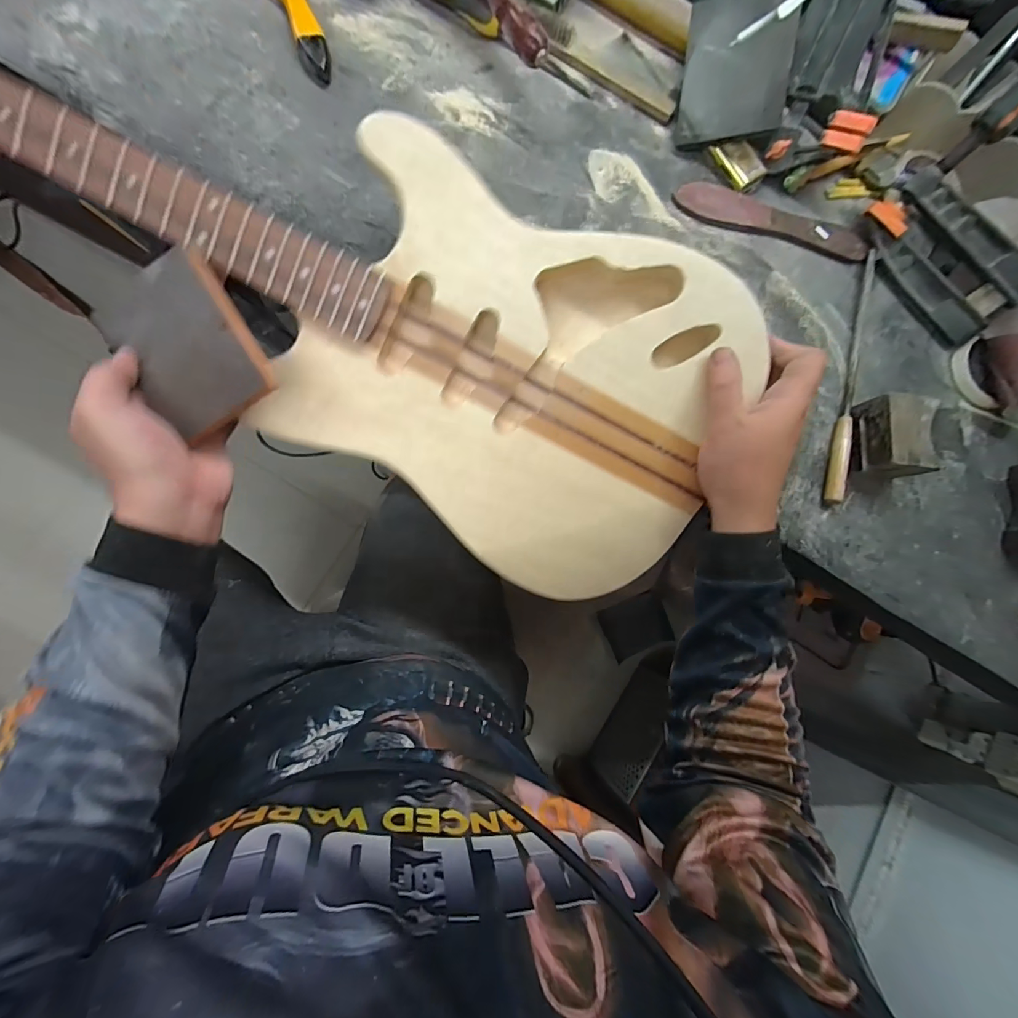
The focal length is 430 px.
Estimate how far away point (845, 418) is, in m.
0.440
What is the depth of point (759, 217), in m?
0.463
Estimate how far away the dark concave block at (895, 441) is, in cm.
42.8
